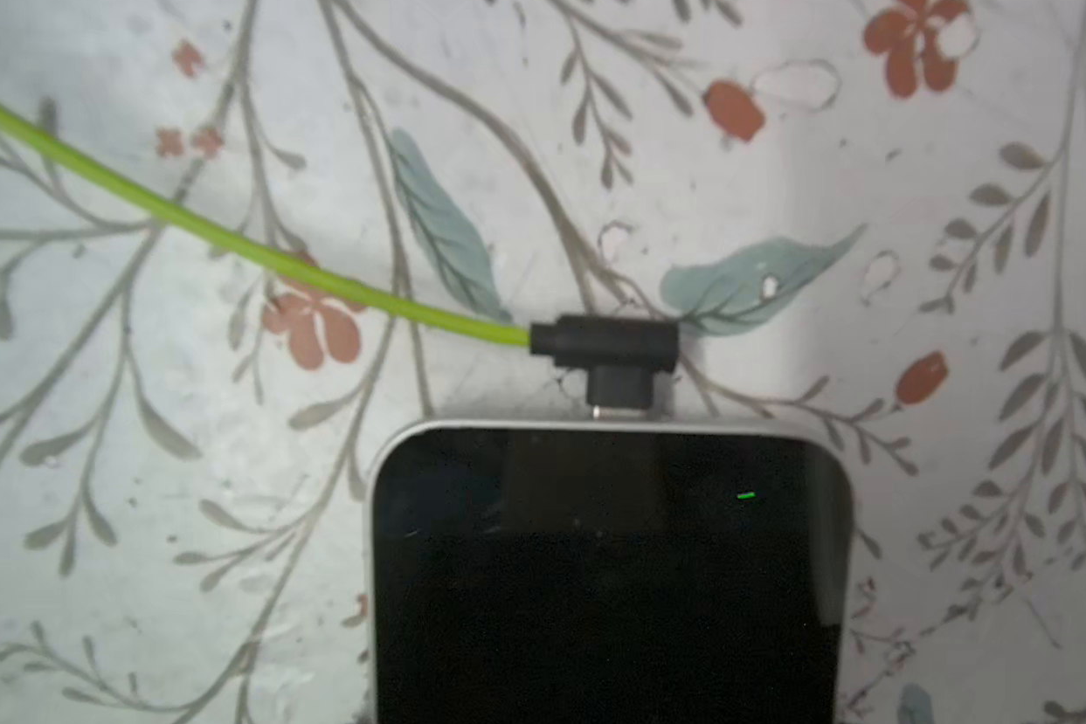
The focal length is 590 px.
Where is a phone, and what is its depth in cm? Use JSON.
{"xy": [609, 574], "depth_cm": 8.6}
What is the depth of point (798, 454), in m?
0.087
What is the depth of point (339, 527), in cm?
9.2
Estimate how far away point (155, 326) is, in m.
0.085
